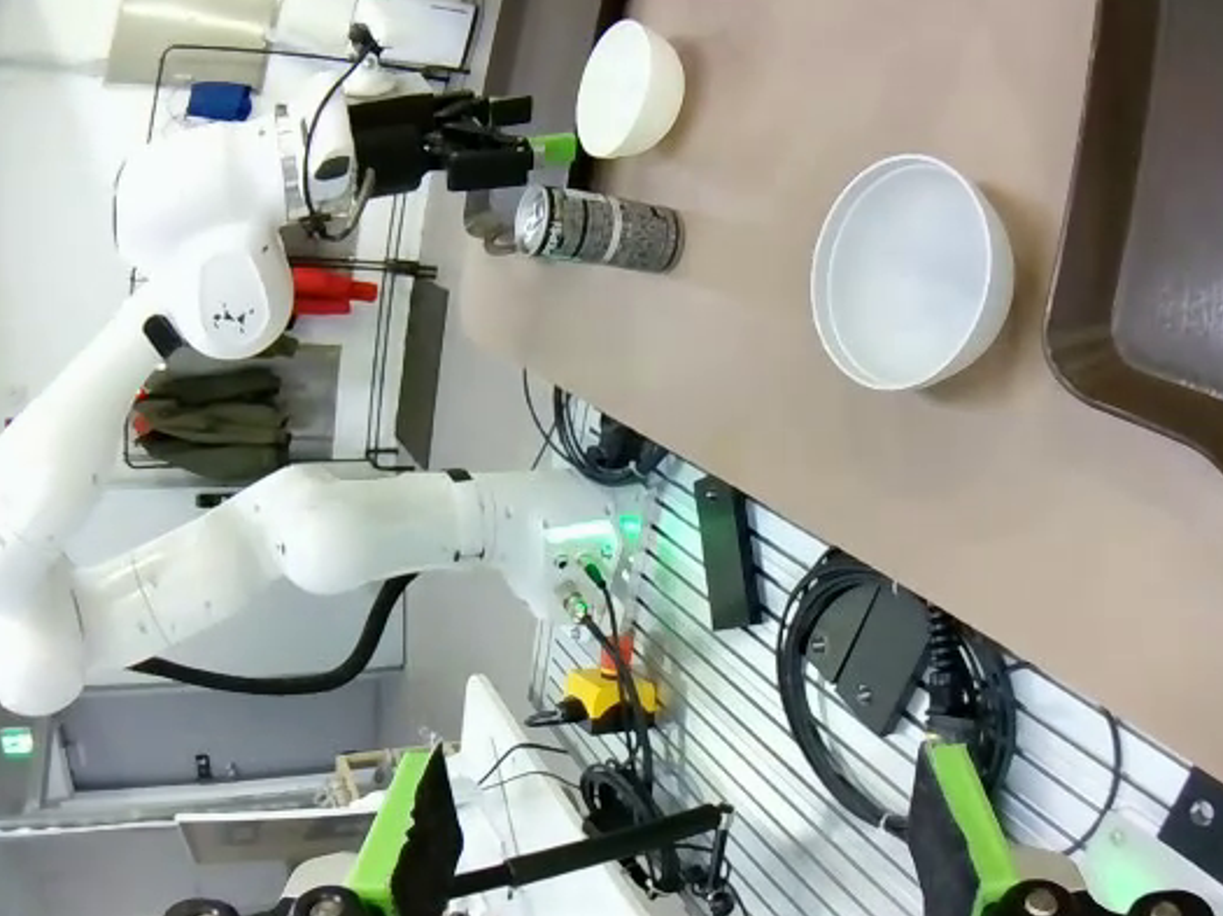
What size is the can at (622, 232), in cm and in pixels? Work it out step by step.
Actual size: about 12.4 cm
Endpoints: (515, 218), (682, 241)
Apparent size = sqrt((682 - 515)^2 + (241 - 218)^2) = 169 px
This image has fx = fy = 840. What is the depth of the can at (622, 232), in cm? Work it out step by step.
Depth = focal length * actual size / apparent size = 840 * 12.4 / 169 = 61.6 cm
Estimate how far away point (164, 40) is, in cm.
281.2
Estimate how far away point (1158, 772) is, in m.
0.44
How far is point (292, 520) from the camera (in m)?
0.80
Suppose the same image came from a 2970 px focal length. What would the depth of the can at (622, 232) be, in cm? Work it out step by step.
Depth = focal length * actual size / apparent size = 2970 * 12.4 / 169 = 217.9 cm
